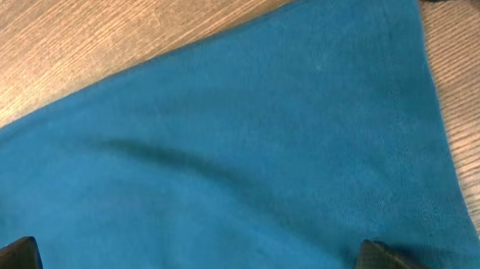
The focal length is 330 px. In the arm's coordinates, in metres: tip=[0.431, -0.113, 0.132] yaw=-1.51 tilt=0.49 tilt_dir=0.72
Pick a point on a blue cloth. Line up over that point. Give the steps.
Blue cloth: at (201, 181)
Spot straight below the gripper: (270, 175)
Offset right in the picture ≈ -0.052 m
Offset up in the picture ≈ -0.008 m
Picture right, in the arm's axes = (cos(yaw), sin(yaw)) = (cos(-1.51), sin(-1.51)) = (0.061, -0.998)
Picture up, in the arm's axes = (-sin(yaw), cos(yaw)) = (0.998, 0.061)
Move = offset right · picture right + offset up · picture up = -0.052 · (0.061, -0.998) + (-0.008) · (0.998, 0.061) = (-0.011, 0.051) m
Goal = tip + move = (0.431, -0.113) + (-0.011, 0.051) = (0.420, -0.062) m
Distance to move = √((-0.011)² + 0.051²) = 0.052 m
Already lined up (within 0.02 m)? 0.052 ≥ 0.02, so no
